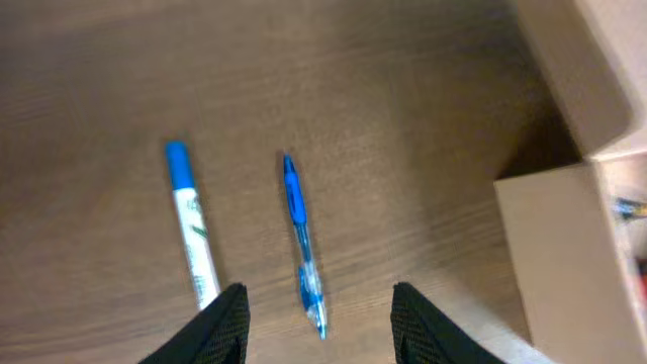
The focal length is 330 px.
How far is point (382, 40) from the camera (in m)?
0.28
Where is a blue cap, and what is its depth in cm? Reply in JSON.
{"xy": [180, 172], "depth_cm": 25.8}
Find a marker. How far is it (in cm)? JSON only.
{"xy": [185, 192], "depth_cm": 25.5}
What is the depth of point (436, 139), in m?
0.27
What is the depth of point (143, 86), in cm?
28.0
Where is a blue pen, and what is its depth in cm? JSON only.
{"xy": [308, 276], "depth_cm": 25.8}
